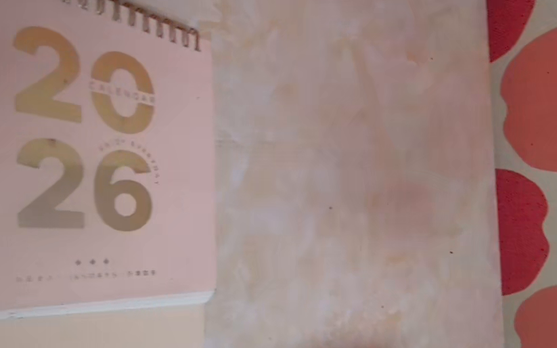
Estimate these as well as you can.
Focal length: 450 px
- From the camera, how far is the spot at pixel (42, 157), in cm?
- 18.6 centimeters
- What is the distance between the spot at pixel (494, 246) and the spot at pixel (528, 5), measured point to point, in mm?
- 341 millimeters
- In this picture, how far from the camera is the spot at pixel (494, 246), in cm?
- 66.4 centimeters
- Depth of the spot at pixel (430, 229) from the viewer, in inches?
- 20.0 inches
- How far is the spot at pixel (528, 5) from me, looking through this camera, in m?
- 0.754 meters
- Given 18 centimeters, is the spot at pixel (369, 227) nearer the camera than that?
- no
